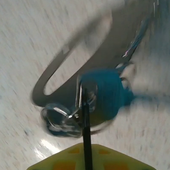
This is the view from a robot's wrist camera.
For this image, is the point at (131,21) less than 0.3 metres away from the camera? Answer in JSON.

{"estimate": true}

Check whether the distance from the camera to the point at (157,82) is below 0.08 metres. Answer in JSON.

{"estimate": false}

For my depth test, please say which of the point at (140,97) and the point at (97,156) is the farther object. Answer in JSON.

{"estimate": "point at (140,97)"}

Please report the distance between the lens and the point at (156,21). Measure in metres. Answer in JSON.

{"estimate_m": 0.158}

Which has the lower depth value, the point at (18,19) or the point at (168,131)? Answer in JSON.

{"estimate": "point at (168,131)"}

